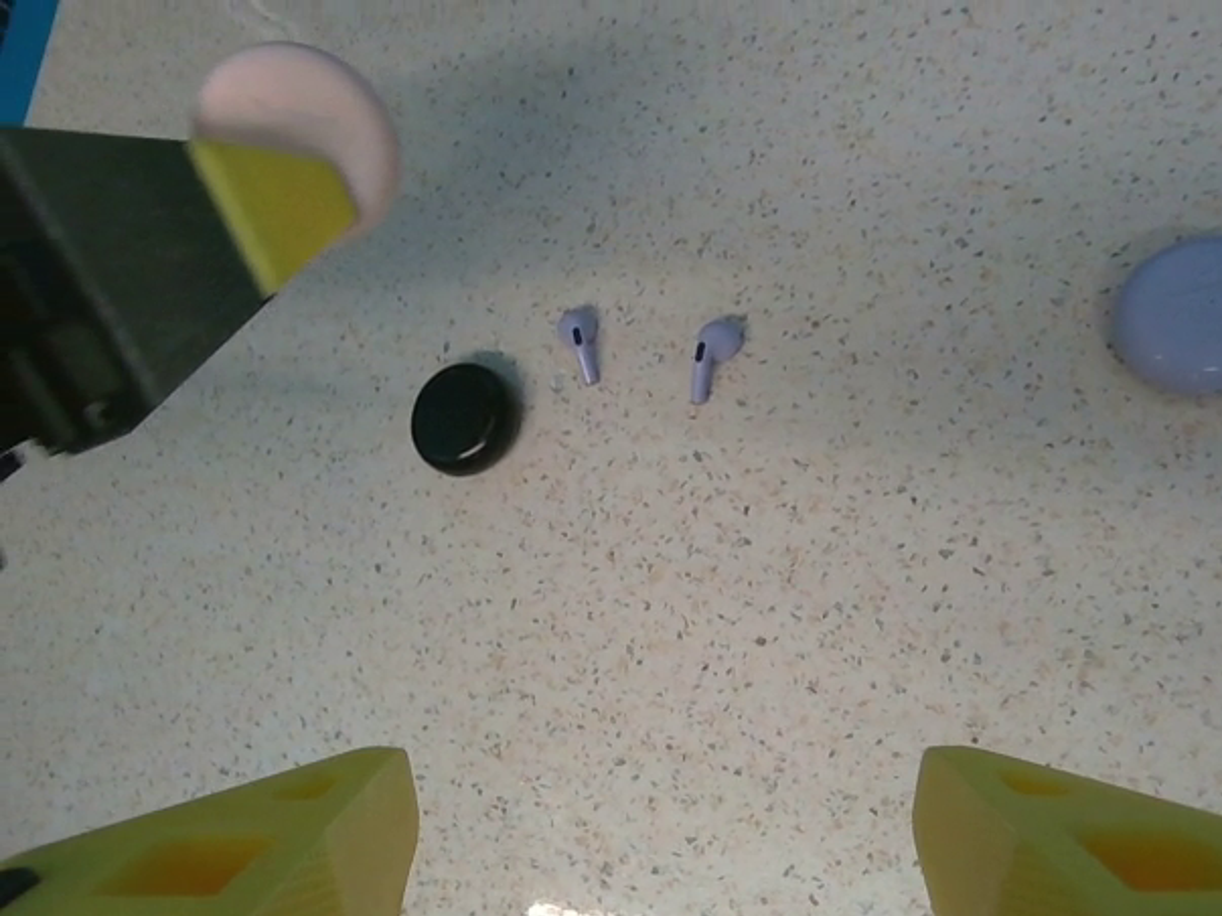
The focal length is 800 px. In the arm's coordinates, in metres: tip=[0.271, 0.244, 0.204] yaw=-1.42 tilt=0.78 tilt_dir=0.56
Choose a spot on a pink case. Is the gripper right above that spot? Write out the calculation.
Pink case: pixel (304, 122)
Where the gripper would land: (869, 724)
Gap right in the image: about -0.109 m
Gap up in the image: about 0.151 m
Image right, in the arm's axes = (cos(yaw), sin(yaw)) = (cos(-1.42), sin(-1.42)) = (0.150, -0.989)
Image up, in the arm's axes = (-sin(yaw), cos(yaw)) = (0.989, 0.150)
Move = gap right * image right + gap up * image up = -0.109 * (0.150, -0.989) + 0.151 * (0.989, 0.150) = (0.133, 0.130) m
New position = tip + move = (0.271, 0.244) + (0.133, 0.130) = (0.404, 0.374) m
Distance to move = sqrt(0.133^2 + 0.130^2) = 0.186 m
Lined up (within 0.02 m)? 0.186 >= 0.02, so no
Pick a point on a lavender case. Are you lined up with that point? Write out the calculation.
Lavender case: pixel (1204, 313)
Where the gripper would land: (869, 724)
Gap right in the image: about 0.109 m
Gap up in the image: about 0.120 m
Image right, in the arm's axes = (cos(yaw), sin(yaw)) = (cos(-1.42), sin(-1.42)) = (0.150, -0.989)
Image up, in the arm's axes = (-sin(yaw), cos(yaw)) = (0.989, 0.150)
Move = gap right * image right + gap up * image up = 0.109 * (0.150, -0.989) + 0.120 * (0.989, 0.150) = (0.135, -0.090) m
New position = tip + move = (0.271, 0.244) + (0.135, -0.090) = (0.406, 0.154) m
Distance to move = sqrt(0.135^2 + (-0.090)^2) = 0.162 m
Lined up (within 0.02 m)? 0.162 >= 0.02, so no
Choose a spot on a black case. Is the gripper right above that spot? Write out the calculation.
Black case: pixel (465, 416)
Where the gripper would land: (869, 724)
Gap right in the image: about -0.153 m
Gap up in the image: about 0.123 m
Image right, in the arm's axes = (cos(yaw), sin(yaw)) = (cos(-1.42), sin(-1.42)) = (0.150, -0.989)
Image up, in the arm's axes = (-sin(yaw), cos(yaw)) = (0.989, 0.150)
Move = gap right * image right + gap up * image up = -0.153 * (0.150, -0.989) + 0.123 * (0.989, 0.150) = (0.099, 0.170) m
New position = tip + move = (0.271, 0.244) + (0.099, 0.170) = (0.370, 0.414) m
Distance to move = sqrt(0.099^2 + 0.170^2) = 0.197 m
Lined up (within 0.02 m)? 0.197 >= 0.02, so no
